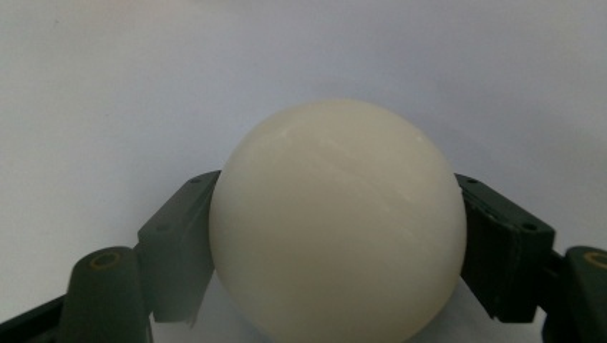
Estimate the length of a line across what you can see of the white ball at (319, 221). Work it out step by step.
Actual size ≈ 6.2 cm
Opposite edges: (211, 221), (464, 221)
Size in pixels = 464 − 211 = 253 px
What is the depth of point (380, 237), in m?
0.067
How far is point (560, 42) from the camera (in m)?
0.115
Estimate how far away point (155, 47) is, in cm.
12.8
